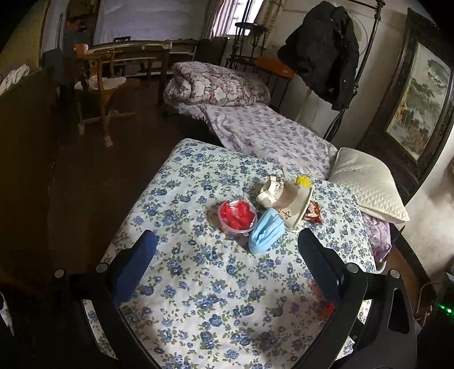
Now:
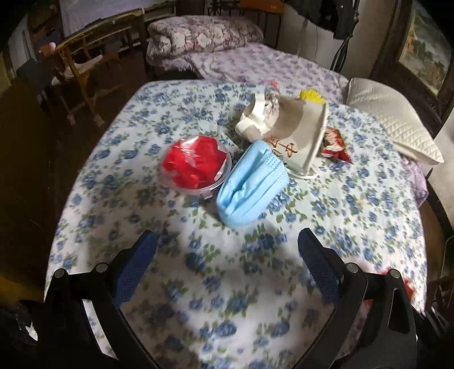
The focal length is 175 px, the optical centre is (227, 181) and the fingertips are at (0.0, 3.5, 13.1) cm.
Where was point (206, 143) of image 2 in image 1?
[243, 205]
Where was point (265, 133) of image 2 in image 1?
[273, 203]
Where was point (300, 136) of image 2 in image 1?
[294, 208]
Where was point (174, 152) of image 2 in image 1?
[226, 208]
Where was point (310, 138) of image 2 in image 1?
[299, 210]
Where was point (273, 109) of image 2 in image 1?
[279, 188]
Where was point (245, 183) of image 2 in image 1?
[265, 230]
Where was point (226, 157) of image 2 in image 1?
[255, 216]
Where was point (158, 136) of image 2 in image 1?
[204, 191]
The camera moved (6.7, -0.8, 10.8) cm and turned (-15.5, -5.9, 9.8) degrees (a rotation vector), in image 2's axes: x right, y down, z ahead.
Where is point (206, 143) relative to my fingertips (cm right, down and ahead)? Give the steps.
In image 1: (243, 205)
Lens distortion: small
Without the rotation = (243, 205) rotated by (15.5, 5.9, -9.8) degrees = (261, 153)
Parallax in x = 261 - 206 = 55 px
Pixels from centre = 261 - 227 = 34 px
Depth = (focal length * move right - pixels from centre * move ahead) / parallax = (175 * 6.7 - 34 * 10.8) / 55 = (1172.5 - 367.2) / 55 = 805.3 / 55 = 14.6 cm
Right of the camera = (x - centre x) * depth / focal length = (206 - 227) * 14.6 / 175 = -1.8 cm
Down from the camera = (y - centre y) * depth / focal length = (143 - 181) * 14.6 / 175 = -3.2 cm
From the fingertips = (right, down, depth) - fingertips = (-1.8, -3.2, 14.6) - (0.0, 3.5, 13.1) = (-1.8, -6.7, 1.5) cm
Is that point where the fingertips would close? no
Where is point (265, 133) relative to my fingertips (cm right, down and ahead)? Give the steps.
In image 1: (273, 203)
Lens distortion: small
Without the rotation = (273, 203) rotated by (15.5, 5.9, -9.8) degrees = (292, 145)
Parallax in x = 292 - 265 = 27 px
Pixels from centre = 292 - 227 = 65 px
Depth = (focal length * move right - pixels from centre * move ahead) / parallax = (175 * 6.7 - 65 * 10.8) / 27 = (1172.5 - 702) / 27 = 470.5 / 27 = 17.4 cm
Right of the camera: about 3.9 cm
Down from the camera: about -5.0 cm
From the fingertips = (right, down, depth) - fingertips = (3.9, -5.0, 17.4) - (0.0, 3.5, 13.1) = (3.9, -8.5, 4.3) cm
Is that point where the fingertips would close? no
